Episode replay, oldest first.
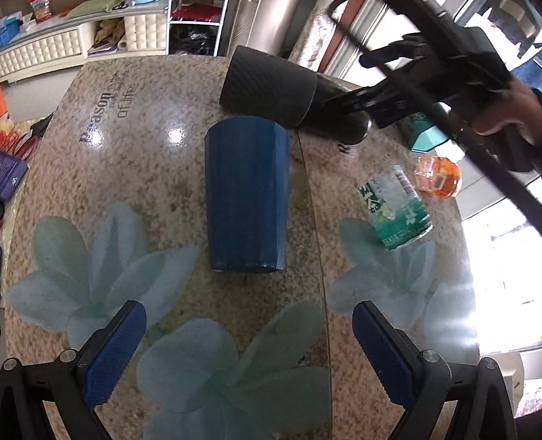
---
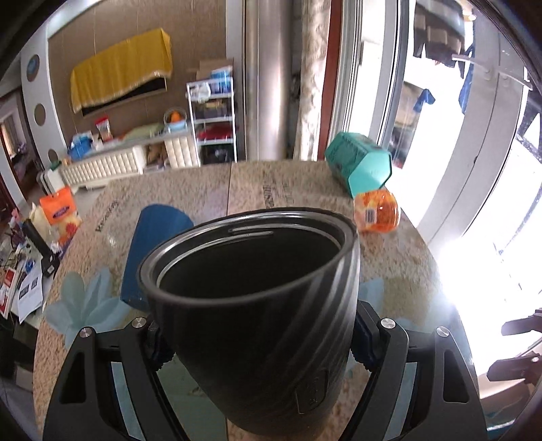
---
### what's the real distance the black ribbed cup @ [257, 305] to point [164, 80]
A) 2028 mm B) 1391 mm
A

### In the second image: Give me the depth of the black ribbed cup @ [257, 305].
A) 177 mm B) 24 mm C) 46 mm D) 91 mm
C

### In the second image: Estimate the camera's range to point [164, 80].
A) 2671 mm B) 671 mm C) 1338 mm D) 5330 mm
C

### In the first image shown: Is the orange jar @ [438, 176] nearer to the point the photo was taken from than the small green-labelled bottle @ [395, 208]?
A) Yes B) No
B

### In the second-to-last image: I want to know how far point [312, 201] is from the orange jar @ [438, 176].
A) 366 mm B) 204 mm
B

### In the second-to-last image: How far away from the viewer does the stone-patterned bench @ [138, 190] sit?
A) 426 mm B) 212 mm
B

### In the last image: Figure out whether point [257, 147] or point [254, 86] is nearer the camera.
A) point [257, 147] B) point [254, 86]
B

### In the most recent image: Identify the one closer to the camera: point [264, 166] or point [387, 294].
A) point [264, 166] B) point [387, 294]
B

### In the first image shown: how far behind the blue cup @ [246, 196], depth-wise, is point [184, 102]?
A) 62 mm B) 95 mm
B

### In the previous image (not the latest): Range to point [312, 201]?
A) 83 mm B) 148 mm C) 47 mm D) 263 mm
D

